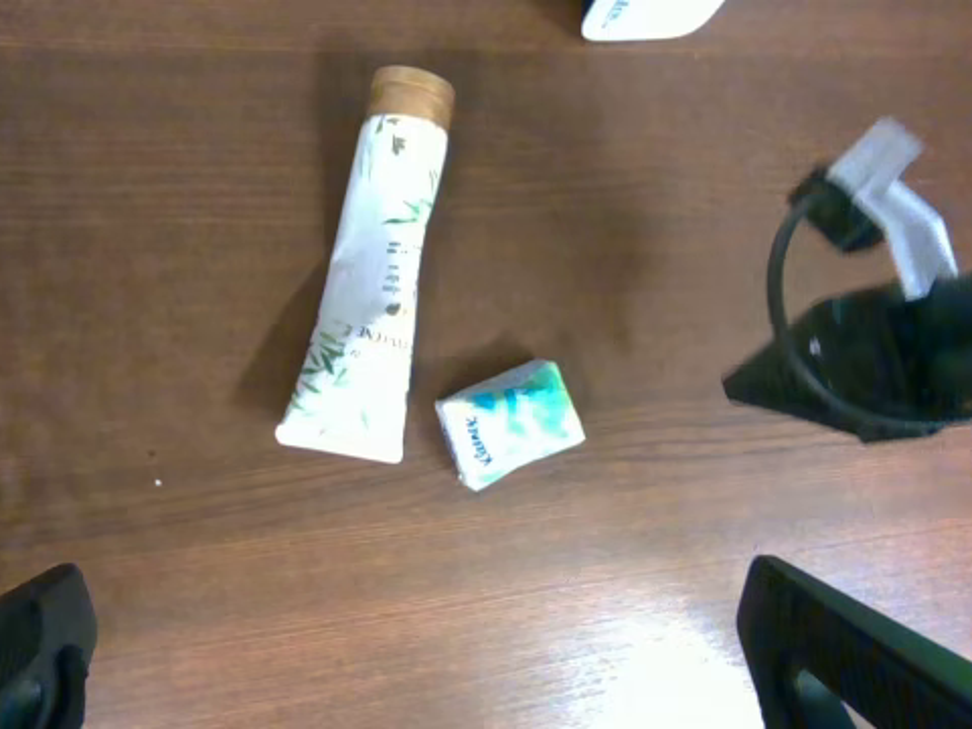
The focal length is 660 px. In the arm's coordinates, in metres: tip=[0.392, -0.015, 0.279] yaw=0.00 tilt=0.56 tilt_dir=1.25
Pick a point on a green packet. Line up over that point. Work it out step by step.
Green packet: at (511, 422)
Where the gripper would land: (320, 460)
Gap right in the picture ~ 0.103 m
Gap up in the picture ~ 0.024 m
Picture right, in the arm's axes = (cos(yaw), sin(yaw)) = (cos(0.00), sin(0.00)) = (1.000, 0.000)
Picture up, in the arm's axes = (-sin(yaw), cos(yaw)) = (0.000, 1.000)
Move = gap right * picture right + gap up * picture up = 0.103 * (1.000, 0.000) + 0.024 * (0.000, 1.000) = (0.103, 0.024) m
New position = tip + move = (0.392, -0.015) + (0.103, 0.024) = (0.495, 0.009) m
Length of the move = sqrt(0.103**2 + 0.024**2) = 0.106 m
Lined up before the move (within 0.02 m)? 0.106 >= 0.02, so no
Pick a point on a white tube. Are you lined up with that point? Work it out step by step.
White tube: at (345, 416)
Where the gripper would land: (320, 460)
Gap right in the picture ~ 0.011 m
Gap up in the picture ~ 0.026 m
Picture right, in the arm's axes = (cos(yaw), sin(yaw)) = (cos(0.00), sin(0.00)) = (1.000, 0.000)
Picture up, in the arm's axes = (-sin(yaw), cos(yaw)) = (0.000, 1.000)
Move = gap right * picture right + gap up * picture up = 0.011 * (1.000, 0.000) + 0.026 * (0.000, 1.000) = (0.011, 0.026) m
New position = tip + move = (0.392, -0.015) + (0.011, 0.026) = (0.403, 0.011) m
Length of the move = sqrt(0.011**2 + 0.026**2) = 0.028 m
Lined up (within 0.02 m)? 0.028 >= 0.02, so no
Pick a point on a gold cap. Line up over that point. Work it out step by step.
Gold cap: at (412, 92)
Where the gripper would land: (320, 460)
Gap right in the picture ~ 0.041 m
Gap up in the picture ~ 0.198 m
Picture right, in the arm's axes = (cos(yaw), sin(yaw)) = (cos(0.00), sin(0.00)) = (1.000, 0.000)
Picture up, in the arm's axes = (-sin(yaw), cos(yaw)) = (0.000, 1.000)
Move = gap right * picture right + gap up * picture up = 0.041 * (1.000, 0.000) + 0.198 * (0.000, 1.000) = (0.041, 0.198) m
New position = tip + move = (0.392, -0.015) + (0.041, 0.198) = (0.433, 0.183) m
Length of the move = sqrt(0.041**2 + 0.198**2) = 0.202 m
Lined up before the move (within 0.02 m)? 0.202 >= 0.02, so no
